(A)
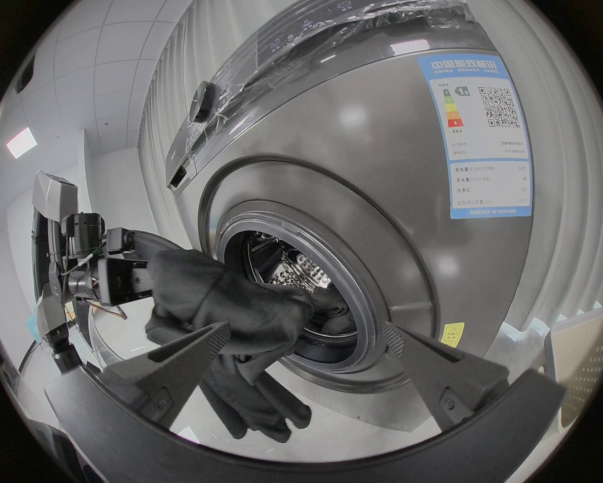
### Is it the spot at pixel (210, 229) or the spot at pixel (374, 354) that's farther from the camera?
spot at pixel (210, 229)

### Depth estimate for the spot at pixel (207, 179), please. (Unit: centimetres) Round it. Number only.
22

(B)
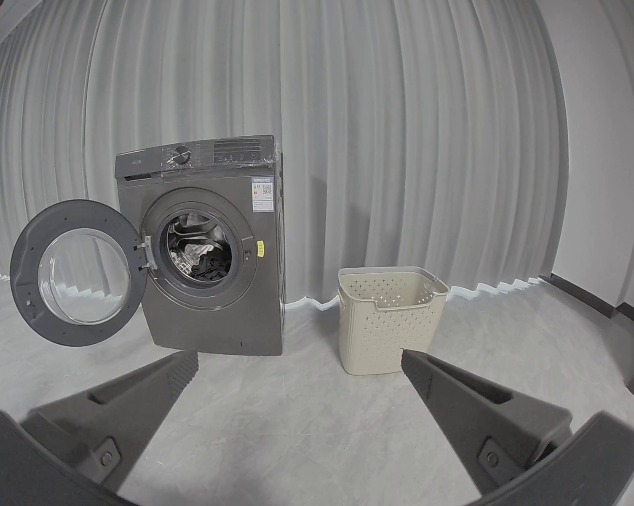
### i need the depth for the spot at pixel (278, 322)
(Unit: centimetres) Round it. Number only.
80

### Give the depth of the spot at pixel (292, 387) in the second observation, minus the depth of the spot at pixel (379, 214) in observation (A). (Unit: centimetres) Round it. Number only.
61

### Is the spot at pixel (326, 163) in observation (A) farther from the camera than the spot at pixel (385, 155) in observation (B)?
No

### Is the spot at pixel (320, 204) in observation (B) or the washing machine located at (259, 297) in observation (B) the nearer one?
washing machine located at (259, 297) in observation (B)

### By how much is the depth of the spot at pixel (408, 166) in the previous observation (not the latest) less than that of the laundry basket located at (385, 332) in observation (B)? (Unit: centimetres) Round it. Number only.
62

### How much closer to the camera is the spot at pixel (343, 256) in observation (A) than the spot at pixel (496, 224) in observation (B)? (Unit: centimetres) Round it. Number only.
105

